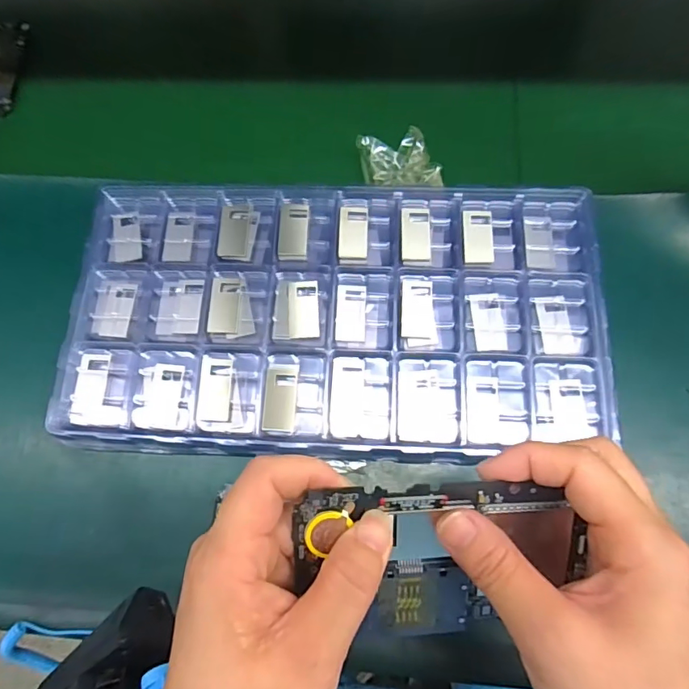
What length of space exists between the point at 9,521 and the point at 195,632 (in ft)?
0.86

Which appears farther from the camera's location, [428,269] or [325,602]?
[428,269]

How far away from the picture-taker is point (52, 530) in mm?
340

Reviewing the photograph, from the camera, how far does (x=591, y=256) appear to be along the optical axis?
35.4 centimetres

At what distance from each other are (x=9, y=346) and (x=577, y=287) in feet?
1.48

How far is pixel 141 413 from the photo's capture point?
1.123ft

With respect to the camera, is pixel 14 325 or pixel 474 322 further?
pixel 14 325

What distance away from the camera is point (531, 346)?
13.40 inches

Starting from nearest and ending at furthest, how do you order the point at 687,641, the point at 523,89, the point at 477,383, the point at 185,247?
1. the point at 687,641
2. the point at 477,383
3. the point at 185,247
4. the point at 523,89

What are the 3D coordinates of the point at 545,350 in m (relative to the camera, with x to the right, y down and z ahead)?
(0.143, 0.004, 0.344)

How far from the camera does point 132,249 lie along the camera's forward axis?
1.254 ft

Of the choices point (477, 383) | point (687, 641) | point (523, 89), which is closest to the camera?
point (687, 641)

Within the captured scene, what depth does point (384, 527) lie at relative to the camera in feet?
0.61

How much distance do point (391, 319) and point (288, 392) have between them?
0.09 m

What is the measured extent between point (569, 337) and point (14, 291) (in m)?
0.45

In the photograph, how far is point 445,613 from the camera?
0.20 m

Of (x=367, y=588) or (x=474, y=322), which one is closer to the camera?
(x=367, y=588)

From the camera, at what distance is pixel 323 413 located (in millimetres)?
335

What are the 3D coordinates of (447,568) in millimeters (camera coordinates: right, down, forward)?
(42, 92, 198)

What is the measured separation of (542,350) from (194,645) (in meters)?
0.28

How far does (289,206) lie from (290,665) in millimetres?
310

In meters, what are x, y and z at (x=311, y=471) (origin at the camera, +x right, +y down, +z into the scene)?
(-0.013, 0.049, 0.186)

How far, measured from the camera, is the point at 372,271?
14.34 inches
